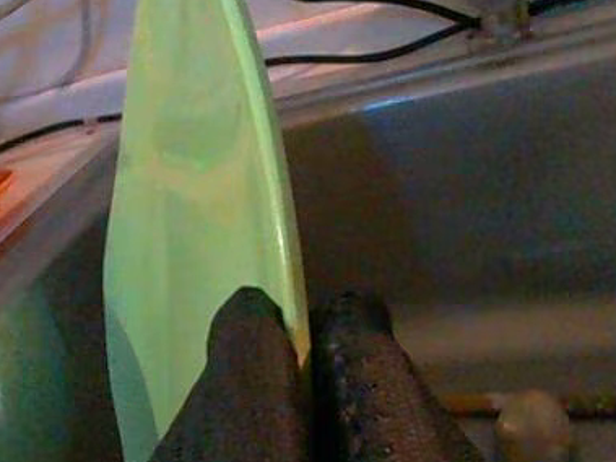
Q1. How far away from the viewer does the spoon at <533, 433> sit?
A1. 36.5 centimeters.

Q2. Is pixel <140, 168> or is pixel <519, 396> the farther one from the camera?
A2. Pixel <519, 396>.

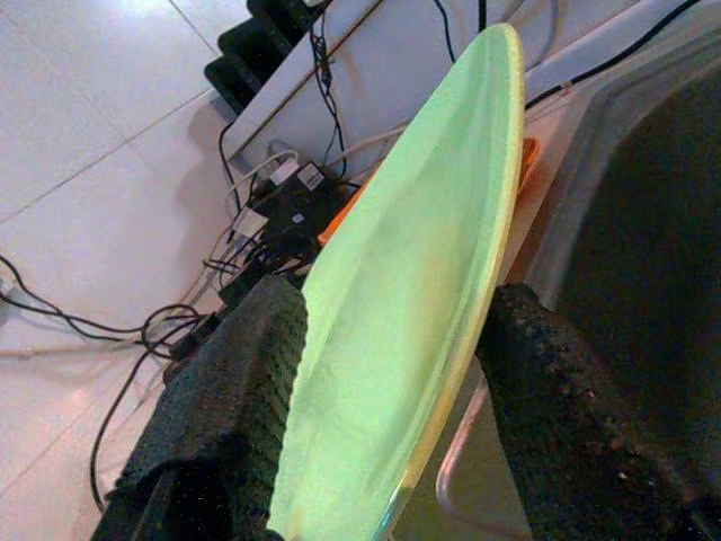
Q3. How far away from the viewer does the plate at <416, 283> sit?
A3. 16.7 centimeters.

Q4. Is pixel <403, 202> or is pixel <573, 224> the farther one from the camera?
A4. Pixel <573, 224>.

